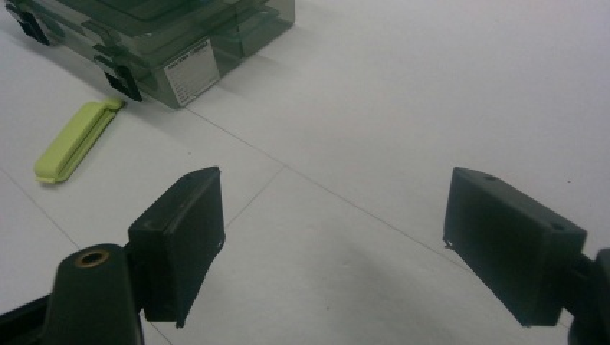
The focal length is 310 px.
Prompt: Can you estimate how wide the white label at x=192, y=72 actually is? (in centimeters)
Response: 3.3 centimeters

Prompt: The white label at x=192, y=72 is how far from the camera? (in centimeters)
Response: 18.8 centimeters

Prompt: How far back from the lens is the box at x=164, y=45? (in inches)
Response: 6.6 inches

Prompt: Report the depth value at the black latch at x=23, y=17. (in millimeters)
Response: 225 millimeters

